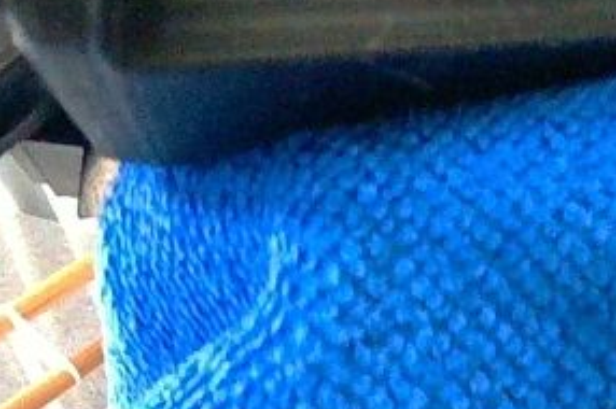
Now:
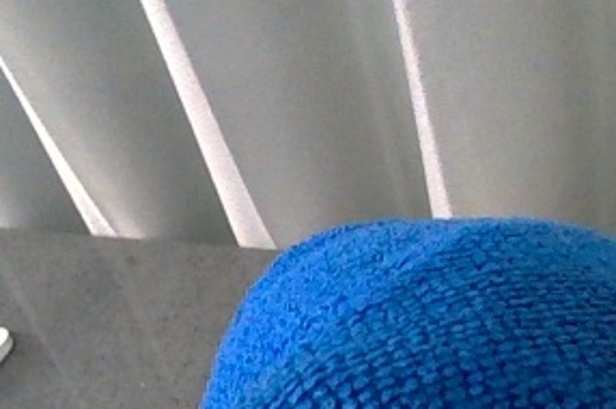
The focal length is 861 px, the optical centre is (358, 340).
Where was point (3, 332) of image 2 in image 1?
hidden
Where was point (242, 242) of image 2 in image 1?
hidden
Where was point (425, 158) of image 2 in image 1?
out of view
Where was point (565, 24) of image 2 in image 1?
out of view
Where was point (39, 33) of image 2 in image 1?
hidden
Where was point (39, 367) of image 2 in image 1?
out of view
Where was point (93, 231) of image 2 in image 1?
hidden
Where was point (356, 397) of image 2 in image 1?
moved
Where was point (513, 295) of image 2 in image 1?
moved
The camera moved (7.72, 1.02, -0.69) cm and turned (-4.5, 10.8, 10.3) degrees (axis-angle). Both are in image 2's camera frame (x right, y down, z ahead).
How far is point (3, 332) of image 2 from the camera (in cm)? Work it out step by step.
Match in image 1: hidden, so can't triangulate
Depth by eye ≈ 61.3 cm
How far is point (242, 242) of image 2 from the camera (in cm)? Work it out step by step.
Match in image 1: hidden, so can't triangulate
Depth by eye ≈ 62.4 cm
